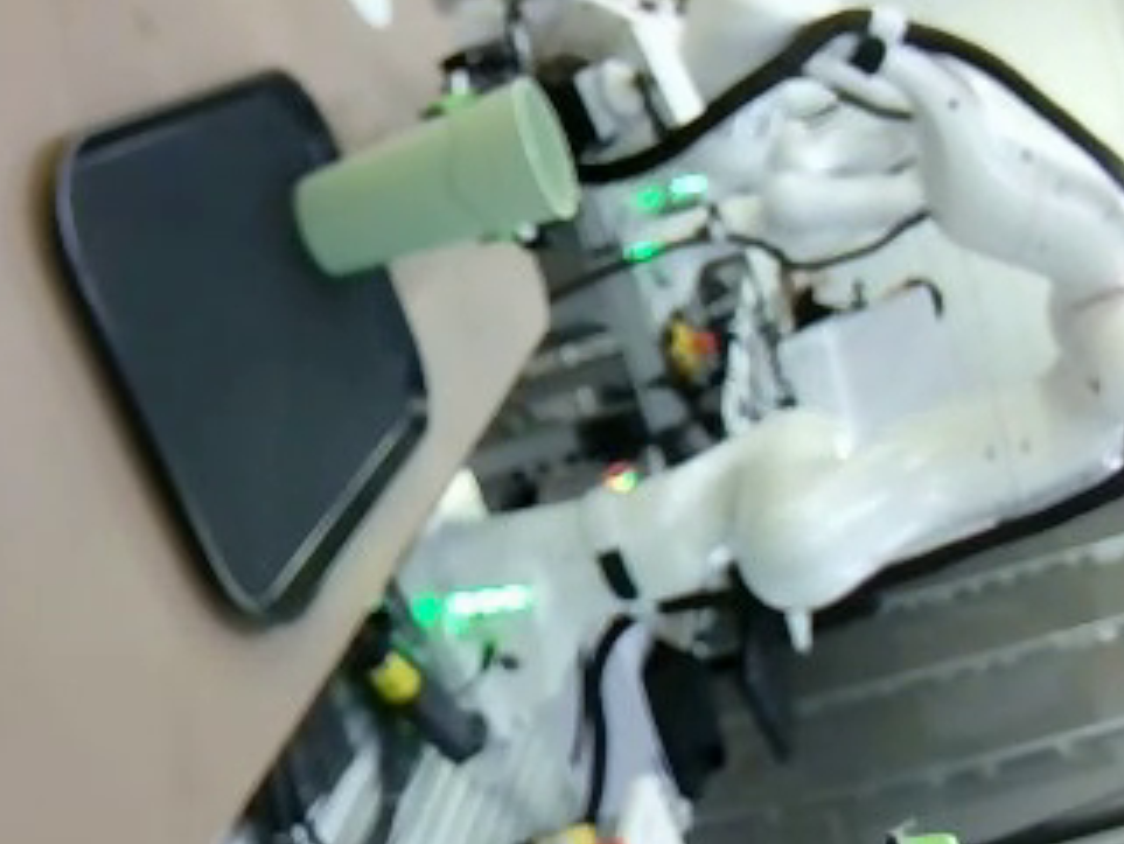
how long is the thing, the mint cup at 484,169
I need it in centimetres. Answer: 17.2
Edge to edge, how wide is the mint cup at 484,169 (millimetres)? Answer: 75
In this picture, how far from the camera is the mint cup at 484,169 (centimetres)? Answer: 73.6
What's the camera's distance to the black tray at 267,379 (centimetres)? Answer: 70.3
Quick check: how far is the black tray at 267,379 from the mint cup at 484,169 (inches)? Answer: 7.0
